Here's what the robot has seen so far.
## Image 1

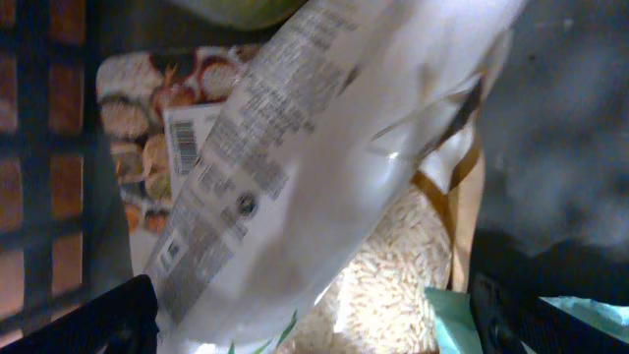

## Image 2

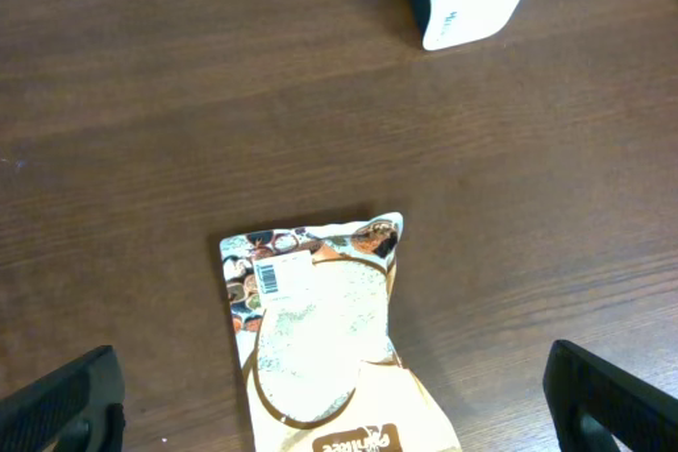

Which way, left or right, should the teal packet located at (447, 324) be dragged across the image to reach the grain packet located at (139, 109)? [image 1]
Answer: Left
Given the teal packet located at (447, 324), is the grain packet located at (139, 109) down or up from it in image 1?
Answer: Up
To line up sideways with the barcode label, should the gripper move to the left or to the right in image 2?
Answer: Left
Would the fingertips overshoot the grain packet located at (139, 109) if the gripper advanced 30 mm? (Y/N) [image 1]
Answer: N
